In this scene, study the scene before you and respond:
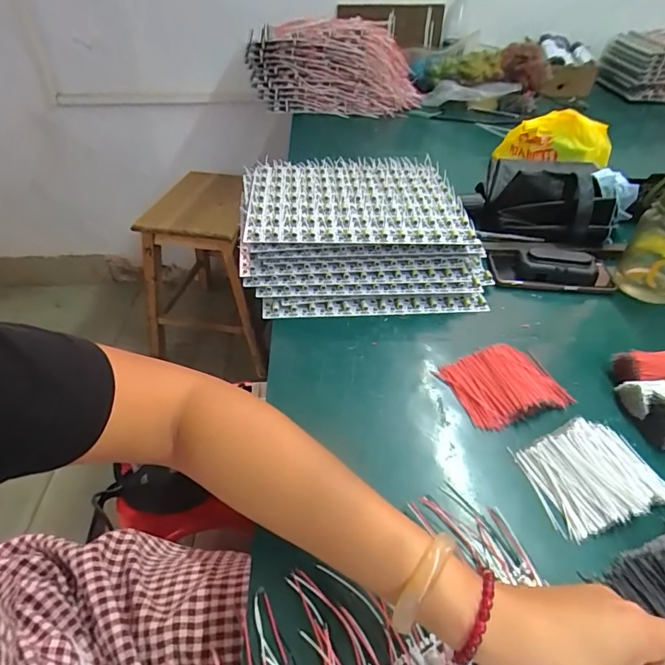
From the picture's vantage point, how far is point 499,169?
0.698 meters

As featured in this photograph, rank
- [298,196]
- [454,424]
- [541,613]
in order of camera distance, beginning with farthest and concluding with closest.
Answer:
[298,196]
[454,424]
[541,613]

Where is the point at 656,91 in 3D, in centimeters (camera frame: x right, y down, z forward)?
(80.9, -60.2, 111.6)

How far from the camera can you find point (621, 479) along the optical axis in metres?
0.381

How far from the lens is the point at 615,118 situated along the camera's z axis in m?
1.156

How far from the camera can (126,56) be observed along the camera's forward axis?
1.210m

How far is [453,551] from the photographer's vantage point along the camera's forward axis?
0.866 feet

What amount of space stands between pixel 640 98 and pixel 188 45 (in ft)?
3.713

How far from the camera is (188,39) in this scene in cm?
108.6

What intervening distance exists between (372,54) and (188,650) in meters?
1.151

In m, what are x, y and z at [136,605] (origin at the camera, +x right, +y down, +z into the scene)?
(-0.166, 0.231, 0.380)

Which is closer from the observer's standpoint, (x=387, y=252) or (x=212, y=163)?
(x=387, y=252)

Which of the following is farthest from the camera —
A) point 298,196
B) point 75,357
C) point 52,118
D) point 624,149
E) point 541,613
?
point 52,118

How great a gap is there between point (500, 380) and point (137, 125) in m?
1.327

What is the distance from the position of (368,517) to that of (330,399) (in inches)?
7.50

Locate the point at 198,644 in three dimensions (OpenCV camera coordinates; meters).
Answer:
(-0.108, 0.249, 0.358)

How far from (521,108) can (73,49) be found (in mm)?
1213

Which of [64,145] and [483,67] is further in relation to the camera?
[64,145]

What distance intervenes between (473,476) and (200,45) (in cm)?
115.2

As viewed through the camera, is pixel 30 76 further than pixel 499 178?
Yes

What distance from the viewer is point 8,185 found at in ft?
4.920

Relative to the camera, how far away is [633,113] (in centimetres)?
113.6

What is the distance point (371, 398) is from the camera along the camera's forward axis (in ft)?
1.507
